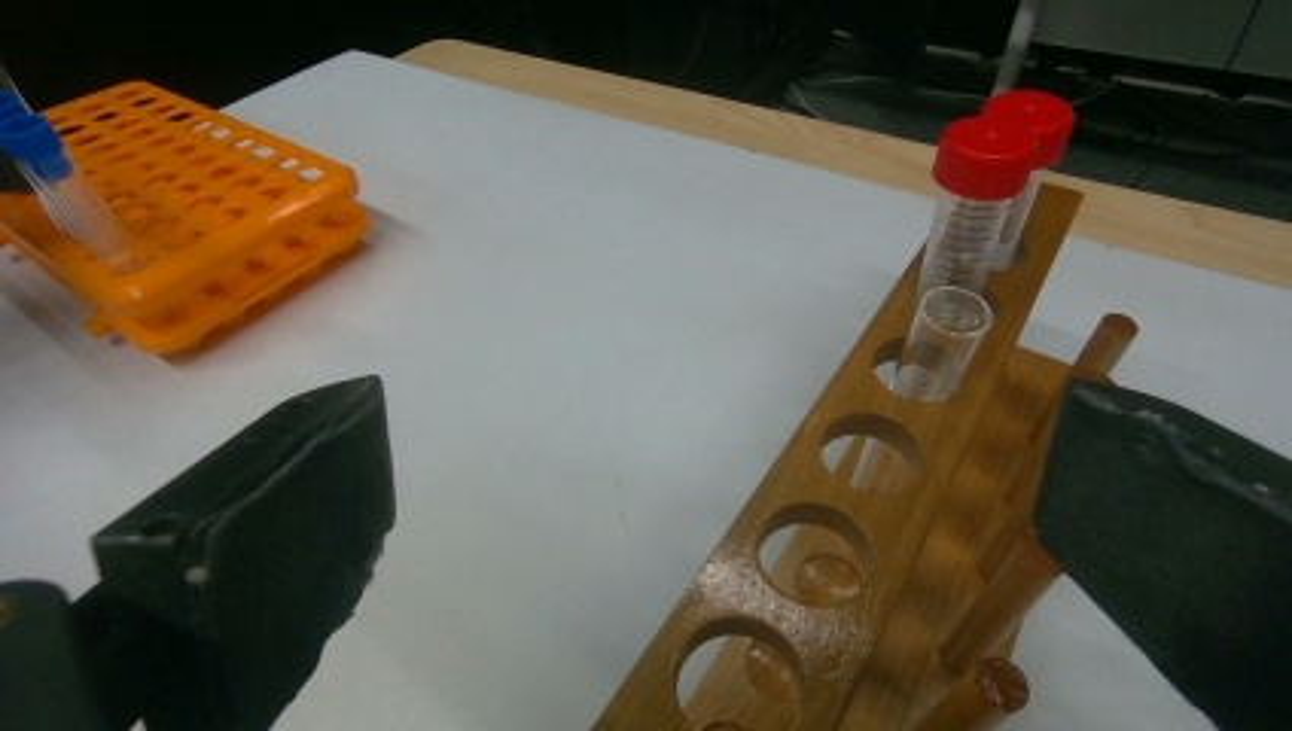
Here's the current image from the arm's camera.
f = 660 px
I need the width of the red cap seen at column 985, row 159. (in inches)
Somewhere near 0.8 in.
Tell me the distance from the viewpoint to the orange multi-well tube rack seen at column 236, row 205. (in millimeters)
The orange multi-well tube rack seen at column 236, row 205 sits about 319 mm away.
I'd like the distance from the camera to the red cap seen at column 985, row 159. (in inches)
Estimated at 5.8 in.
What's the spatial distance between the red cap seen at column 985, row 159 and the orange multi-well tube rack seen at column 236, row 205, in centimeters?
About 32.5 cm.
